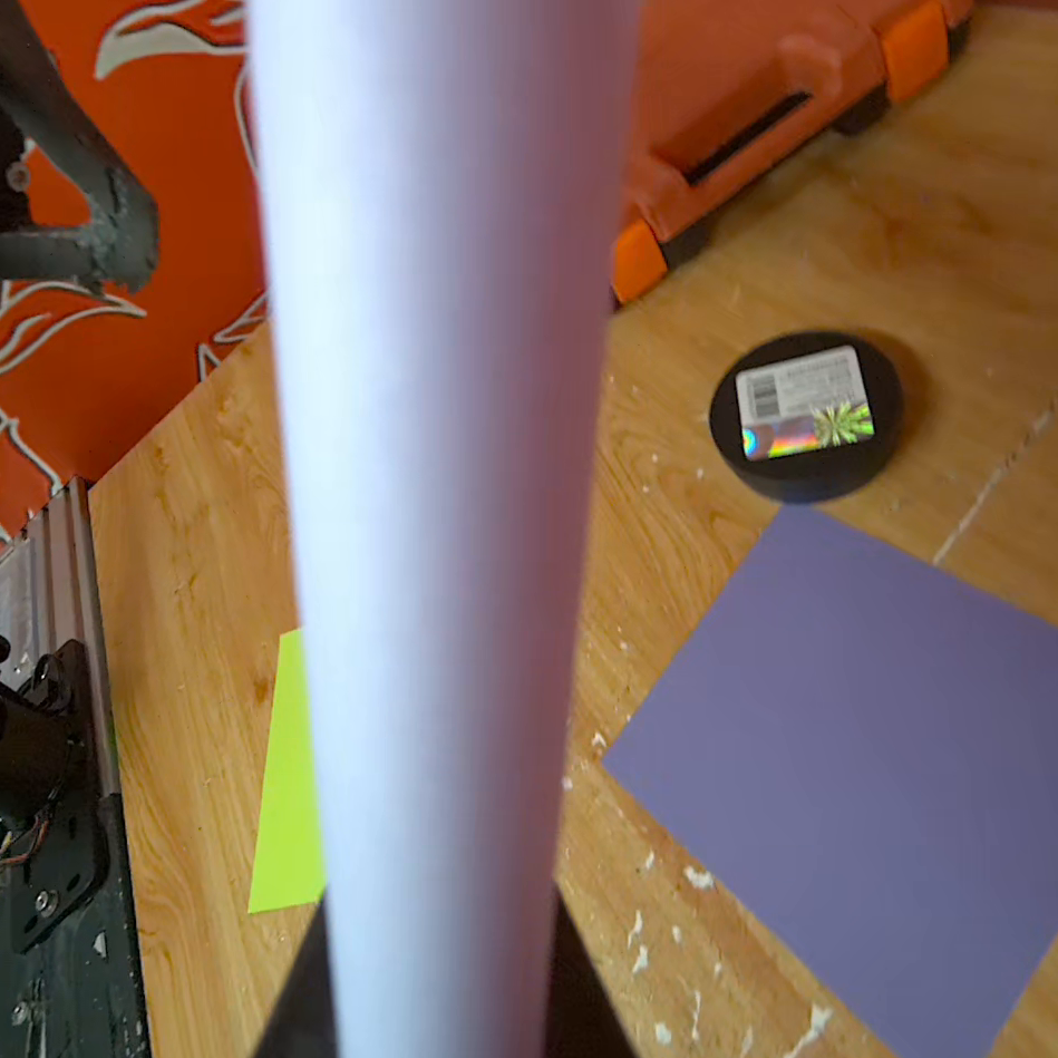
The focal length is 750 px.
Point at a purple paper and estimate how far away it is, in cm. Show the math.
Position in the image: (892, 753)
Opposite edges: (779, 937), (981, 591)
Span in the image = sqrt((981 - 779)^2 + (937 - 591)^2) = 401 px
Real span ≈ 14.5 cm
Distance from the camera = focal length * real span / span in the image = 750 * 14.5 / 401 = 27.1 cm
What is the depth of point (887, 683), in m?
0.294
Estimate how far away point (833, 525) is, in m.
0.338
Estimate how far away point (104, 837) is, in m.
0.471
